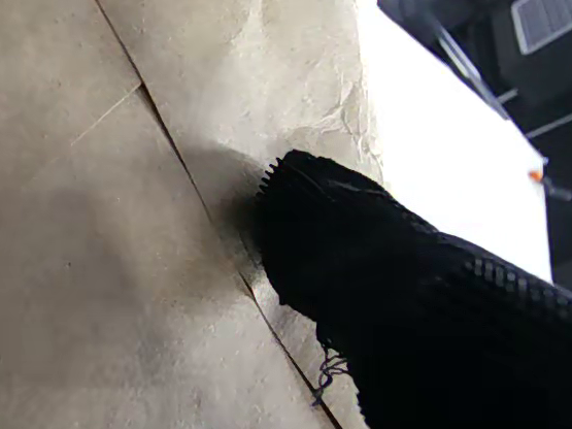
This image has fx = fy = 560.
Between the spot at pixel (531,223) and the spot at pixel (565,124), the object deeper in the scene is the spot at pixel (565,124).
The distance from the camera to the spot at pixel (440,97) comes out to 119 centimeters.
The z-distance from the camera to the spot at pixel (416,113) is 108 centimeters.
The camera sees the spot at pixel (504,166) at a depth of 125 centimeters.
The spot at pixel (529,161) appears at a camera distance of 135 centimeters.
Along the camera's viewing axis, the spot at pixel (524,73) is 335 centimeters out.
